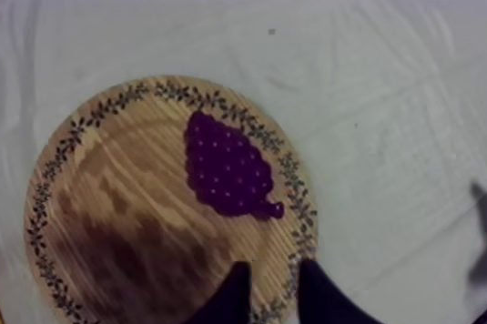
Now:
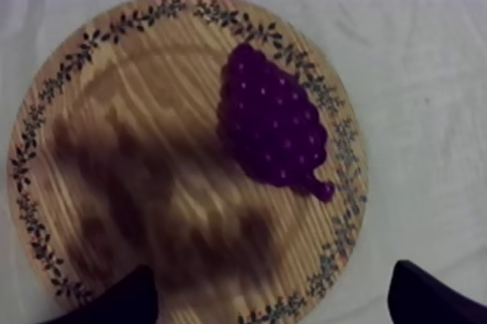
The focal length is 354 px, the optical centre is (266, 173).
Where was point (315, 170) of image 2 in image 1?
[267, 196]
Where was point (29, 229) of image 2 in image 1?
[49, 284]
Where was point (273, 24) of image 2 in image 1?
[217, 91]
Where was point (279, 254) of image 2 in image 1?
[255, 271]
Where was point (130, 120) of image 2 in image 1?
[119, 186]
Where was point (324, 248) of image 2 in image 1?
[290, 258]
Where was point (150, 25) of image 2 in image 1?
[122, 108]
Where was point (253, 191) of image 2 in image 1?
[224, 224]
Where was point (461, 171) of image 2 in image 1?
[399, 174]
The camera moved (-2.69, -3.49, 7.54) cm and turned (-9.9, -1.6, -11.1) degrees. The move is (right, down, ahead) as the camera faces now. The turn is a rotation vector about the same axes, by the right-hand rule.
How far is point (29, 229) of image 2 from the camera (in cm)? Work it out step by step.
Match in image 1: (49, 284)
Lens distortion: too large to triangulate
Depth ≈ 28.2 cm
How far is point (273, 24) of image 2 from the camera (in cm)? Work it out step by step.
Match in image 1: (217, 91)
Lens distortion: too large to triangulate
Depth ≈ 31.0 cm
